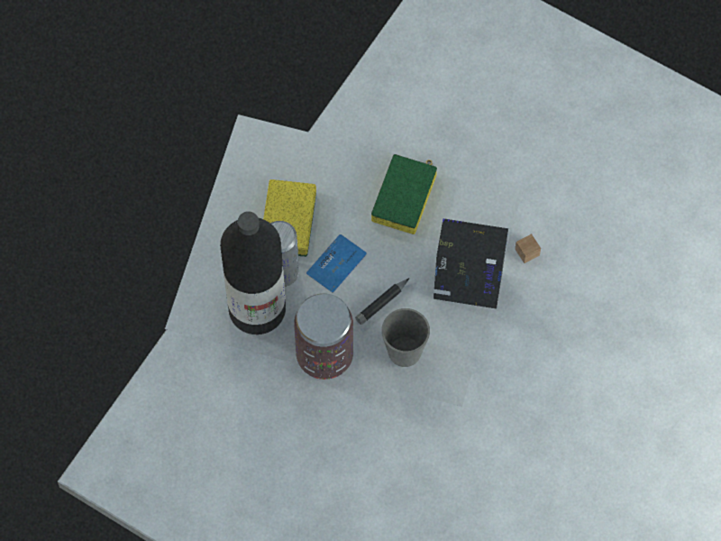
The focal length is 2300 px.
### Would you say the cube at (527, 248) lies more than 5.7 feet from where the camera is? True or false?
True.

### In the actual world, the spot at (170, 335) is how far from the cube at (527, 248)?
1.8 feet.

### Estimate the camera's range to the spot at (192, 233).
14.1 feet.

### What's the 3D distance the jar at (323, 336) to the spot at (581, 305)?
1.4 feet.

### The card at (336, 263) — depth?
11.6 feet.

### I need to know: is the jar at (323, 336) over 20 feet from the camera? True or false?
False.

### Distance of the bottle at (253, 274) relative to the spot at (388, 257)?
1.1 feet.

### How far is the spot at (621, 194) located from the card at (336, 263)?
1.5 feet.

